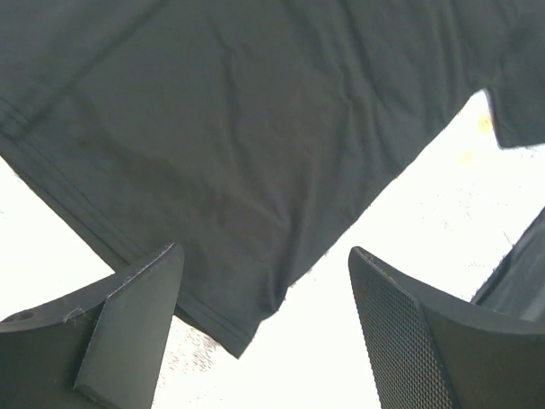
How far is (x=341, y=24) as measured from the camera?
0.330 metres

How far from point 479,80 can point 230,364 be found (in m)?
0.372

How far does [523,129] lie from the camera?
1.258 ft

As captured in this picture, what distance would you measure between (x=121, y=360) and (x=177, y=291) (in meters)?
0.053

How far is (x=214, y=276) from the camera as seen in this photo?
0.947 ft

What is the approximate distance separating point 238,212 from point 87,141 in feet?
0.427

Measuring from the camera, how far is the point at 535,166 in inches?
15.17

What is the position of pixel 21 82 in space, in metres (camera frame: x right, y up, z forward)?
(-0.188, 0.091, 0.258)

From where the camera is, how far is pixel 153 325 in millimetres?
114

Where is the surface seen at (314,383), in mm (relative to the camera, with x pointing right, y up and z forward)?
(37, -158, 307)

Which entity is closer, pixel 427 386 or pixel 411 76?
pixel 427 386

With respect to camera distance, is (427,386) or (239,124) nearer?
(427,386)

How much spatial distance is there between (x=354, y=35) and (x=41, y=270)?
33.3cm

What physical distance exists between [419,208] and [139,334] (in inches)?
12.02

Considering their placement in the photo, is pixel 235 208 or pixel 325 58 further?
pixel 325 58

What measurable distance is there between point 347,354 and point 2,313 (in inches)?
11.00

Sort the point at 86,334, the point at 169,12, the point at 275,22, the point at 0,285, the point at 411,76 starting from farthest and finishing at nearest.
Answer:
the point at 411,76 > the point at 275,22 > the point at 169,12 > the point at 0,285 > the point at 86,334

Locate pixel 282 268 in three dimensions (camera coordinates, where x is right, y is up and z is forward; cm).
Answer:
(0.8, -5.5, 30.5)

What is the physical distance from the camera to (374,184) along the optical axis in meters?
0.332

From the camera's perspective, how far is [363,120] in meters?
0.331

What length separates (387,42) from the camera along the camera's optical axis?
13.51 inches

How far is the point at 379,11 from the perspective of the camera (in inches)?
13.47

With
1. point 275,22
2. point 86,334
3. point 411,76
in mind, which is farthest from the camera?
point 411,76
